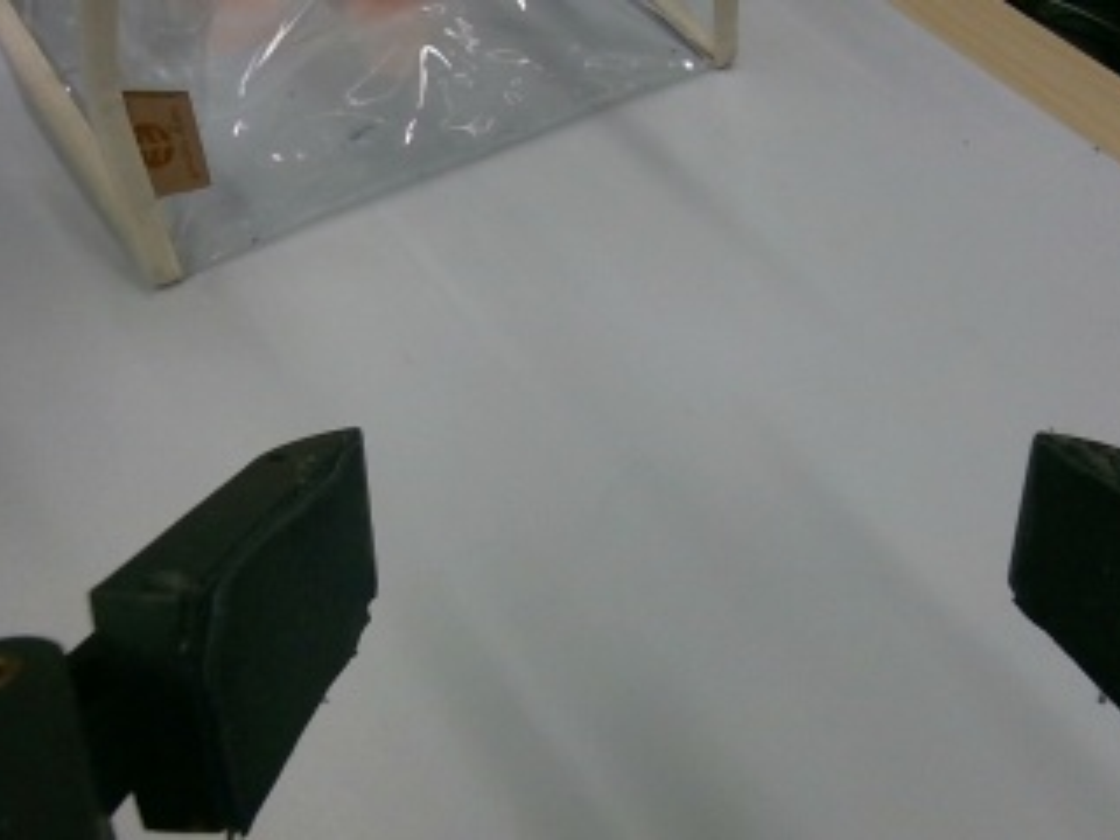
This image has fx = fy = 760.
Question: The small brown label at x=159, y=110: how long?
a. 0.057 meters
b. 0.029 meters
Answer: b.

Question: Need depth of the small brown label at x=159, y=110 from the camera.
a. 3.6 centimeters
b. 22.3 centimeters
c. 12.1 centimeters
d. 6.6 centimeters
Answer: b.

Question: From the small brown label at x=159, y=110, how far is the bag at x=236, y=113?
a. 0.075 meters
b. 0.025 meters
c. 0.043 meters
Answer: a.

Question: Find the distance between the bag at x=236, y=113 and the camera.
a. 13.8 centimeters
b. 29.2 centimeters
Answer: b.

